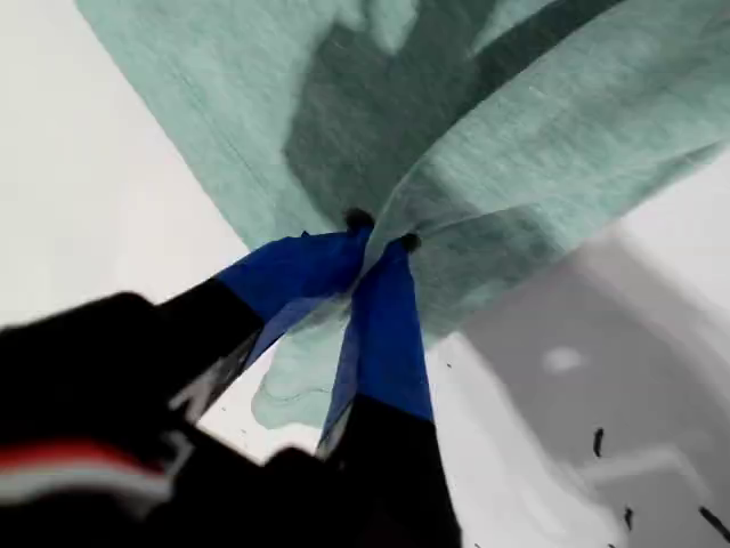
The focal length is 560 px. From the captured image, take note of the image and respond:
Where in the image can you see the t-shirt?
[549,126]

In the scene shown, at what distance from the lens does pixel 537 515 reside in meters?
0.206

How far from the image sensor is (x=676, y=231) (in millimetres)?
134

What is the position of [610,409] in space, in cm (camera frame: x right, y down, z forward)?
(7.4, 4.0, 16.8)

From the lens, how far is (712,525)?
0.560 ft

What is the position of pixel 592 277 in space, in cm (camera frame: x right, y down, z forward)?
(6.1, 0.1, 15.0)

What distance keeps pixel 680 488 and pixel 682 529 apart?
0.017 meters

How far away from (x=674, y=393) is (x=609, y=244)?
47 millimetres

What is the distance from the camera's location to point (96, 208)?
0.236 metres

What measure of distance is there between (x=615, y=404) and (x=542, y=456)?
3.6 cm

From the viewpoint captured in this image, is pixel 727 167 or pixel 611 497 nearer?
pixel 727 167

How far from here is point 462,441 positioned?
0.205 metres

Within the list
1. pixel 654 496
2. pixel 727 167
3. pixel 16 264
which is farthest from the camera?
pixel 16 264

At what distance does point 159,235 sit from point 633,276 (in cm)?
17.3

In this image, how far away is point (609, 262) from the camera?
0.145 m

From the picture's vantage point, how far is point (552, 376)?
6.76 inches

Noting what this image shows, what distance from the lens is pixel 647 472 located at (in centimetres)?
17.3

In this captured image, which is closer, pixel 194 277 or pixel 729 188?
pixel 729 188
